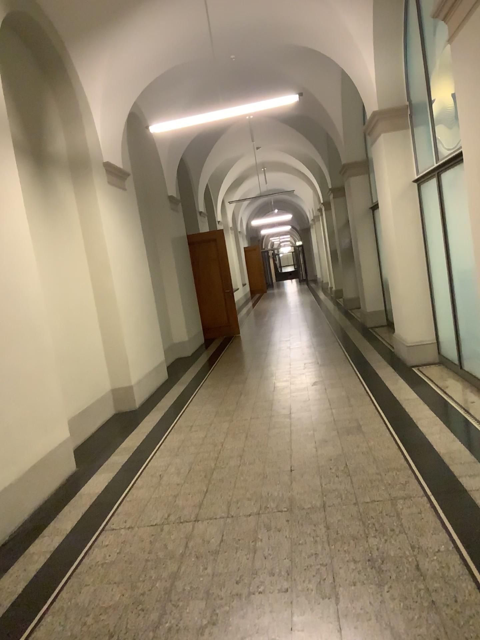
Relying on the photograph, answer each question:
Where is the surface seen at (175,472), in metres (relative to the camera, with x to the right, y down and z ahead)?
(-0.51, 1.19, 4.12)

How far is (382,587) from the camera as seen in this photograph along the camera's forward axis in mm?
2391

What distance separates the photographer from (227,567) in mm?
2730

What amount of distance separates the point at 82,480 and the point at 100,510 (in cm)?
65

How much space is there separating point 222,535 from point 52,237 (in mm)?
3135

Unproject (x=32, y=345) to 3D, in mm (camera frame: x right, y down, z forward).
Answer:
(-1639, 211, 4188)

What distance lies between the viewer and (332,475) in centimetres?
366

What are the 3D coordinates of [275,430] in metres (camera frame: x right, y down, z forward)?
(0.30, 1.00, 4.74)

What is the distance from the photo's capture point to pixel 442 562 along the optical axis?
251 centimetres

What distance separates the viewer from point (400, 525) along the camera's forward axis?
2.89 metres

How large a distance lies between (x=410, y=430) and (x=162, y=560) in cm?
229

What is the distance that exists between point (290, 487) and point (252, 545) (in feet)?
2.33

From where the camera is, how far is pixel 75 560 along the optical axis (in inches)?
120

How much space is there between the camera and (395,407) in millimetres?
4855

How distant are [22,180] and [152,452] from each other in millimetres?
2524

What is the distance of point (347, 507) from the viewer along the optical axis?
10.4 ft

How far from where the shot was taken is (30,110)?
4.70 meters
